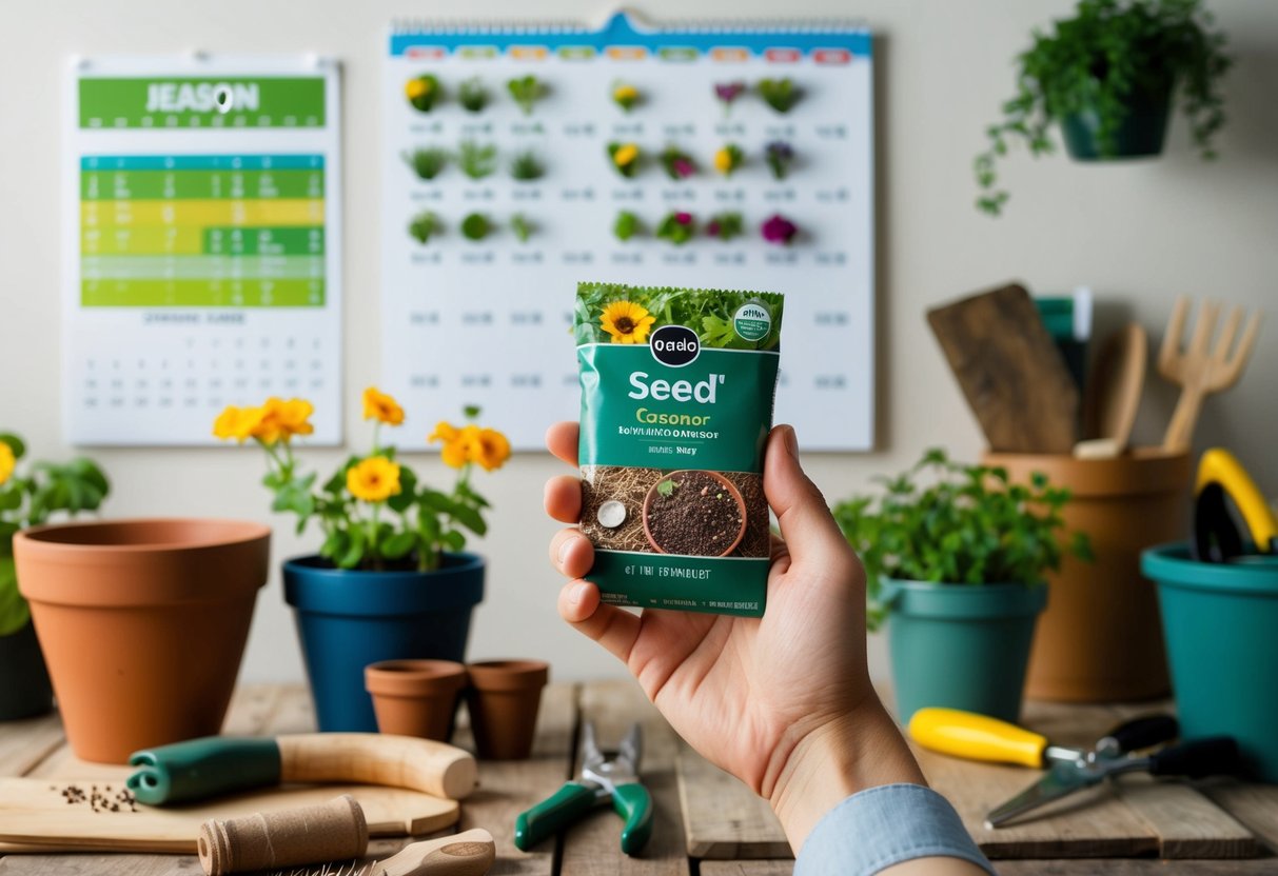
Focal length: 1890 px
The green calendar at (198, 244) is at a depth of 1.64 metres.
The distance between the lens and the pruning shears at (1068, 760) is 1.31 metres.
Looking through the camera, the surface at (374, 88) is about 1.63 metres away.
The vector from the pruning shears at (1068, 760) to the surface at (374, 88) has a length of 0.81 metres.
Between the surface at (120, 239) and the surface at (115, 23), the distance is 0.19 metres.
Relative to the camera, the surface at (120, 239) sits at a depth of 1.63 metres.
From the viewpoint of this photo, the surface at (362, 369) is 1.64 metres away.
